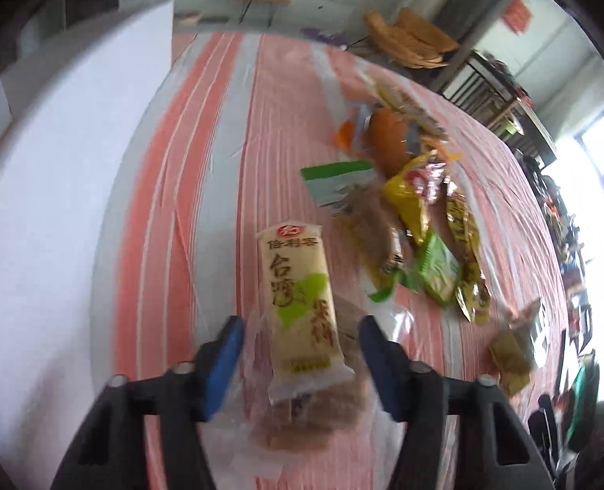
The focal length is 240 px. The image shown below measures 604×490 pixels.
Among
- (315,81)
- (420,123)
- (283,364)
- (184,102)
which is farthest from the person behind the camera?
(315,81)

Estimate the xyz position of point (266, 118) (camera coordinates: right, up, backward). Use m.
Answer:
(-0.033, 0.121, -0.207)

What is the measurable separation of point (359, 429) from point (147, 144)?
272 mm

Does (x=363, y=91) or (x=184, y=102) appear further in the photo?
(x=363, y=91)

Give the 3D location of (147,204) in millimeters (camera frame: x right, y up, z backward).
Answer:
(-107, 30, -143)

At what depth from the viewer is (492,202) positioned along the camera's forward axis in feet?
0.968

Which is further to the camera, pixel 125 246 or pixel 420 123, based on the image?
pixel 420 123

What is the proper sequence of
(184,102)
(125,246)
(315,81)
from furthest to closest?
(315,81)
(184,102)
(125,246)

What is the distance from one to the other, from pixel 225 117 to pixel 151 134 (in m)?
0.069

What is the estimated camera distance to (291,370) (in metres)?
0.105

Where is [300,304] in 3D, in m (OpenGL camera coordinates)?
(-0.001, -0.030, -0.119)

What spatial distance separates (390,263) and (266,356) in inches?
3.84

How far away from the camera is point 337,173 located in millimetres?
201

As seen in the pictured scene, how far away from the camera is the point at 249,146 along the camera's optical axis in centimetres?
18.7

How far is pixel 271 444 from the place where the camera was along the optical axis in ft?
0.354

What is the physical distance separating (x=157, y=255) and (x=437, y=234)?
241 millimetres

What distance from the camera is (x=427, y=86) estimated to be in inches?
72.46

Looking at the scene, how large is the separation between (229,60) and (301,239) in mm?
281

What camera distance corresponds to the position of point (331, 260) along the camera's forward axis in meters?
0.168

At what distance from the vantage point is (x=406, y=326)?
165mm

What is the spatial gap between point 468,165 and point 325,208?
0.983 feet

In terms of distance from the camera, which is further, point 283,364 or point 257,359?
point 257,359

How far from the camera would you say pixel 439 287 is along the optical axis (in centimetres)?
17.7
